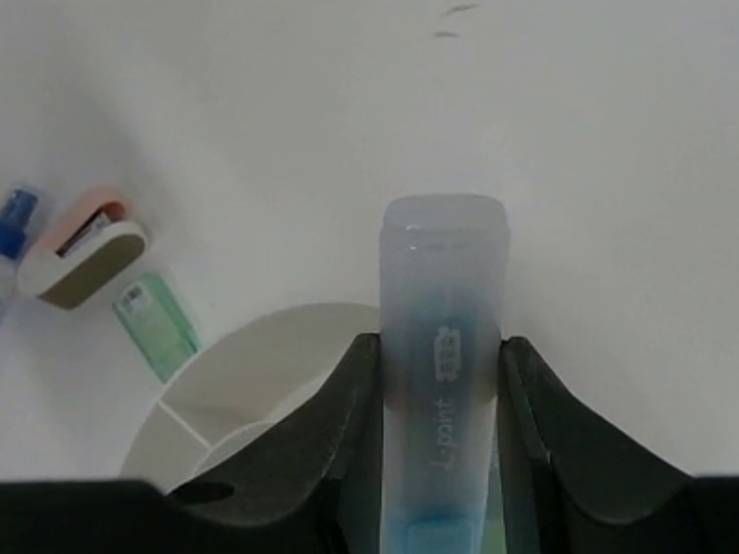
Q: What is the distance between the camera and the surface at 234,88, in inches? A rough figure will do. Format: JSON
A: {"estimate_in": 17}
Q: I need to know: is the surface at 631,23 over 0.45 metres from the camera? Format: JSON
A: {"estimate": false}
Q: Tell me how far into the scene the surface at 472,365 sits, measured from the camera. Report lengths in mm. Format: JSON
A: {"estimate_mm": 139}
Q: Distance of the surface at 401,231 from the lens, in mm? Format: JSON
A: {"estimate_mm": 128}
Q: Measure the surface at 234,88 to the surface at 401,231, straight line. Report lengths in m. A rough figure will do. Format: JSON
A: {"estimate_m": 0.33}
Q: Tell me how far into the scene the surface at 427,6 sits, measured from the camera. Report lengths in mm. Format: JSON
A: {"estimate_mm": 398}
